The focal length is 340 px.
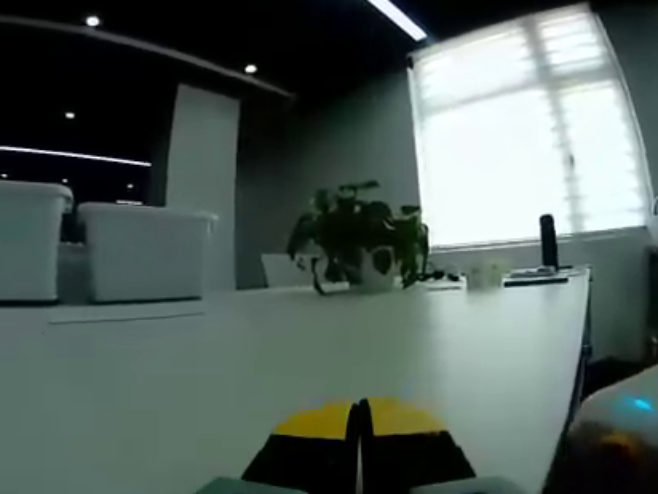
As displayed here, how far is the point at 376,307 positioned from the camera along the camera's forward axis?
23.58 inches

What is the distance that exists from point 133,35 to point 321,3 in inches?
67.48

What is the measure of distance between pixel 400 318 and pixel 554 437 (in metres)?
0.37

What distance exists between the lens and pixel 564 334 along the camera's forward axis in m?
0.25

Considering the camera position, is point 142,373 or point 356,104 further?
point 356,104

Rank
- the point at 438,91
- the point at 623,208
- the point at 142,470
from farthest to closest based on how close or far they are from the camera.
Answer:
the point at 438,91, the point at 623,208, the point at 142,470

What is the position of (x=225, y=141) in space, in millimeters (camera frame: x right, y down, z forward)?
(-1041, -1034, 3134)

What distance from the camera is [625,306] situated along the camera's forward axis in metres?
1.41

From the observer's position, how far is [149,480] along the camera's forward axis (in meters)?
0.09

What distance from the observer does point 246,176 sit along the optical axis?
394.6 cm

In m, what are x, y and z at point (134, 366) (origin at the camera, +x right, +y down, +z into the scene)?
(-0.169, 0.103, 0.242)

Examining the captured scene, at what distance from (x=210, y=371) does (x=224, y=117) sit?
10.958 ft

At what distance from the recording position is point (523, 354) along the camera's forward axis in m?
0.23

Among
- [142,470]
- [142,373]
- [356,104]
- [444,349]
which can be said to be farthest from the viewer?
[356,104]

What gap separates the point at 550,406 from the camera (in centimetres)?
12.8

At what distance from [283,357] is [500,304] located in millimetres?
369

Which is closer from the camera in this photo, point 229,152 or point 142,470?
point 142,470

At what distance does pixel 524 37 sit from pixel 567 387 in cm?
277.6

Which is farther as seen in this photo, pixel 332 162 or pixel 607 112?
pixel 332 162

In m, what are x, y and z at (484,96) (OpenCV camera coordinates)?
(1.149, -1.127, 2.147)

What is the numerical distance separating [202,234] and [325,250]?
35.9 centimetres

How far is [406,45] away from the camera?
2.58 meters

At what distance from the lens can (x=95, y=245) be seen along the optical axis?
67.8cm
